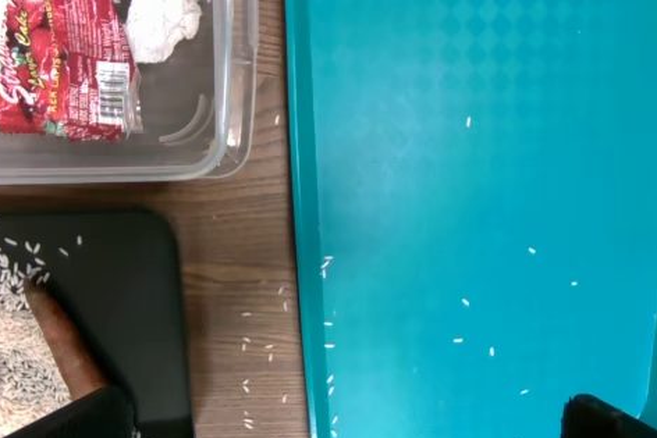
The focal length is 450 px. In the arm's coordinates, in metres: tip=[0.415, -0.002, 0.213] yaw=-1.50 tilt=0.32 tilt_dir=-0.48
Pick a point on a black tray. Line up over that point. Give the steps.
Black tray: at (139, 306)
Going straight down, the gripper lands at: (290, 242)
Error right in the picture ≈ -0.101 m
Error up in the picture ≈ -0.041 m
Picture right, in the arm's axes = (cos(yaw), sin(yaw)) = (cos(-1.50), sin(-1.50)) = (0.071, -0.997)
Picture up, in the arm's axes = (-sin(yaw), cos(yaw)) = (0.997, 0.071)
Move = error right × picture right + error up × picture up = -0.101 × (0.071, -0.997) + (-0.041) × (0.997, 0.071) = (-0.048, 0.098) m
Goal = tip + move = (0.415, -0.002) + (-0.048, 0.098) = (0.367, 0.096) m
Distance to move = √((-0.048)² + 0.098²) = 0.109 m
Lined up to begin with (within 0.02 m)? 0.109 ≥ 0.02, so no
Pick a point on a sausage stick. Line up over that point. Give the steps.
Sausage stick: at (66, 346)
Going straight down, the gripper lands at: (290, 242)
Error right in the picture ≈ -0.143 m
Error up in the picture ≈ -0.061 m
Picture right, in the arm's axes = (cos(yaw), sin(yaw)) = (cos(-1.50), sin(-1.50)) = (0.071, -0.997)
Picture up, in the arm's axes = (-sin(yaw), cos(yaw)) = (0.997, 0.071)
Move = error right × picture right + error up × picture up = -0.143 × (0.071, -0.997) + (-0.061) × (0.997, 0.071) = (-0.071, 0.138) m
Goal = tip + move = (0.415, -0.002) + (-0.071, 0.138) = (0.344, 0.136) m
Distance to move = √((-0.071)² + 0.138²) = 0.155 m
Lined up to begin with (within 0.02 m)? 0.155 ≥ 0.02, so no
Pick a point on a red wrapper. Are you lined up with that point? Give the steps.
Red wrapper: at (54, 70)
Going straight down, the gripper lands at: (290, 242)
Error right in the picture ≈ -0.124 m
Error up in the picture ≈ 0.100 m
Picture right, in the arm's axes = (cos(yaw), sin(yaw)) = (cos(-1.50), sin(-1.50)) = (0.071, -0.997)
Picture up, in the arm's axes = (-sin(yaw), cos(yaw)) = (0.997, 0.071)
Move = error right × picture right + error up × picture up = -0.124 × (0.071, -0.997) + 0.100 × (0.997, 0.071) = (0.091, 0.131) m
Goal = tip + move = (0.415, -0.002) + (0.091, 0.131) = (0.506, 0.129) m
Distance to move = √(0.091² + 0.131²) = 0.160 m
Lined up (within 0.02 m)? 0.160 ≥ 0.02, so no
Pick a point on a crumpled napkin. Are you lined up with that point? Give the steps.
Crumpled napkin: at (166, 25)
Going straight down, the gripper lands at: (290, 242)
Error right in the picture ≈ -0.069 m
Error up in the picture ≈ 0.128 m
Picture right, in the arm's axes = (cos(yaw), sin(yaw)) = (cos(-1.50), sin(-1.50)) = (0.071, -0.997)
Picture up, in the arm's axes = (-sin(yaw), cos(yaw)) = (0.997, 0.071)
Move = error right × picture right + error up × picture up = -0.069 × (0.071, -0.997) + 0.128 × (0.997, 0.071) = (0.123, 0.078) m
Goal = tip + move = (0.415, -0.002) + (0.123, 0.078) = (0.538, 0.076) m
Distance to move = √(0.123² + 0.078²) = 0.146 m
Lined up (within 0.02 m)? 0.146 ≥ 0.02, so no
